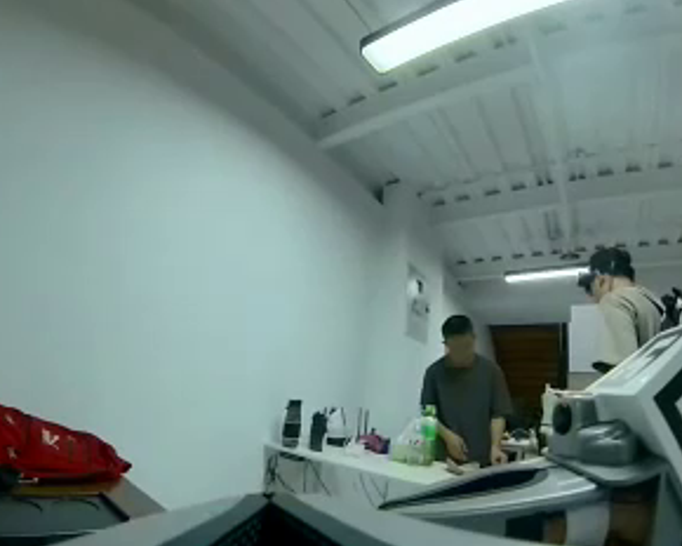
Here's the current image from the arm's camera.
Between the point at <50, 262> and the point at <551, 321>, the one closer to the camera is the point at <50, 262>.
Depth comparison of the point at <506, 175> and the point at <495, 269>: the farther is the point at <495, 269>.
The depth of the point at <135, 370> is 1.2m.
